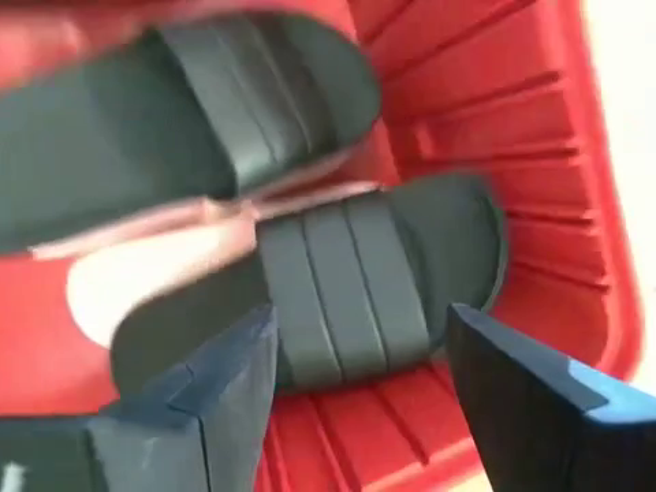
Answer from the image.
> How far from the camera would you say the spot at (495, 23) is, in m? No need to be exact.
I'd say 0.20 m.
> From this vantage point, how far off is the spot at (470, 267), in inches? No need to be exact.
That's 10 in.
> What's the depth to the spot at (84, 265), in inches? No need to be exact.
Approximately 12 in.
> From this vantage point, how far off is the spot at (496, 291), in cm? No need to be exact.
Estimated at 25 cm.
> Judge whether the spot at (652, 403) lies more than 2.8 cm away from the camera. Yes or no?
Yes
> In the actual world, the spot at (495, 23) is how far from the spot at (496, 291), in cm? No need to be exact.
14 cm
